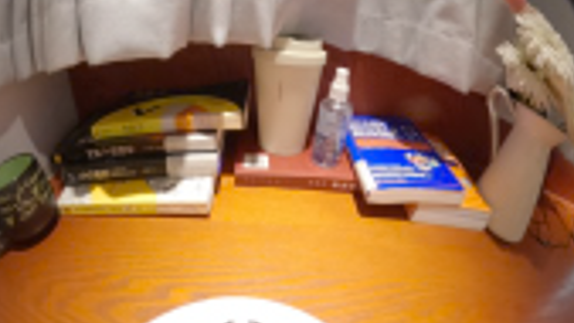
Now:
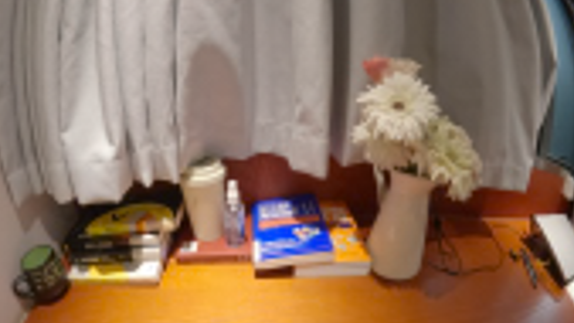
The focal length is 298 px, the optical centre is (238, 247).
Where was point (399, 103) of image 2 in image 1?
[550, 42]
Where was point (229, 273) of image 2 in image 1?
[318, 205]
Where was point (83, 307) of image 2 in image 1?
[82, 253]
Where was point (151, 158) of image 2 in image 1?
[231, 4]
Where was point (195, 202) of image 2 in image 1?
[279, 90]
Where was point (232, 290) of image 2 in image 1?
[332, 232]
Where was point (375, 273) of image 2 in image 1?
[489, 230]
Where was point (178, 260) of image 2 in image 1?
[238, 179]
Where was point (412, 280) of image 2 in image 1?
[520, 245]
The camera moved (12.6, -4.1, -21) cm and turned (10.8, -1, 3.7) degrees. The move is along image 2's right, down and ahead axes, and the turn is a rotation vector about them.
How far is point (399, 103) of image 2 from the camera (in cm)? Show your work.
In image 1: (550, 42)
Lens distortion: too large to triangulate
Depth ≈ 33.1 cm
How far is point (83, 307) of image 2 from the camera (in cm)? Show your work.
In image 1: (82, 253)
Lens distortion: too large to triangulate
Depth ≈ 52.1 cm
